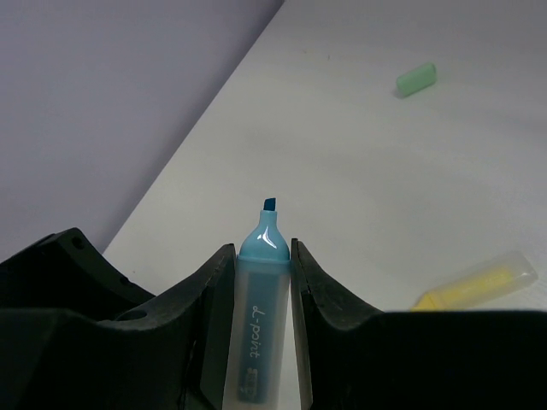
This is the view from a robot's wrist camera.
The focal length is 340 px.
Q1. Camera-to-point column 352, row 307 range in metres?
A1. 0.079

Q2. Distance from the mint green block at column 415, row 79 to point column 236, row 291 in metres?
A2. 0.343

Q3. So how far is point column 165, row 149 from point column 278, row 339 in metres?
A3. 0.523

